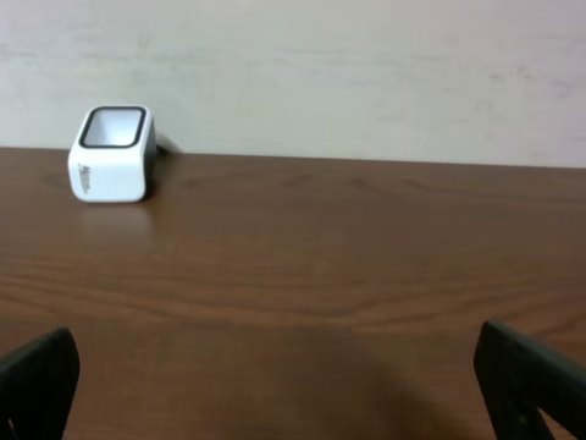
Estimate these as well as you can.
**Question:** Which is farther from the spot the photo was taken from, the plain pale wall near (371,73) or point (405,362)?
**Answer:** The plain pale wall near (371,73) is the farther one.

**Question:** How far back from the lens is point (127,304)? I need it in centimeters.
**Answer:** About 32.6 cm from the camera.

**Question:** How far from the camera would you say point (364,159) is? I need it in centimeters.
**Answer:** Estimated at 61.8 cm.

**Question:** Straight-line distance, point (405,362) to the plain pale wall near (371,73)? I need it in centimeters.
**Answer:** Looks like 40.1 cm.

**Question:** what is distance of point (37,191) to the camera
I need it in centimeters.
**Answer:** Looks like 48.6 cm.

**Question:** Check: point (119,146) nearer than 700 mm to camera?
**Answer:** yes

